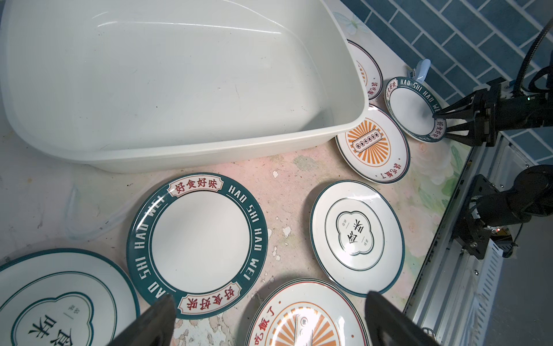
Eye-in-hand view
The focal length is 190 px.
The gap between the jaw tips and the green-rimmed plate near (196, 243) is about 20.6 cm.
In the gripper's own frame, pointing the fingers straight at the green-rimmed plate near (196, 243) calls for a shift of 9.9 cm left and 9.8 cm down.
